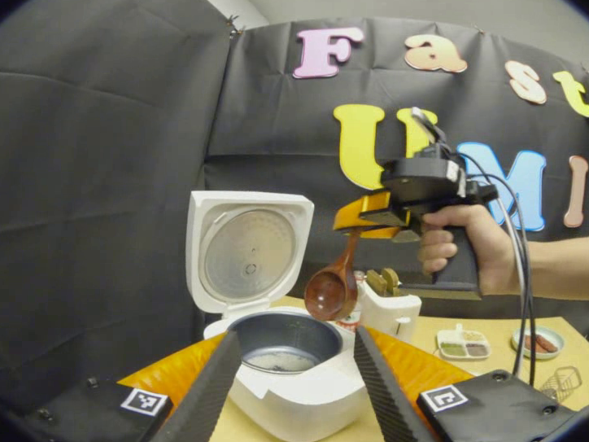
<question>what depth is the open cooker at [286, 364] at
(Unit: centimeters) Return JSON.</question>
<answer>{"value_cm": 47.7}</answer>
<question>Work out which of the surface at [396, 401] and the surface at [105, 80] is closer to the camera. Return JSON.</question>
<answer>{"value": "surface at [396, 401]"}</answer>
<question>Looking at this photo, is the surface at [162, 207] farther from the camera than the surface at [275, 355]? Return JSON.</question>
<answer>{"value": true}</answer>
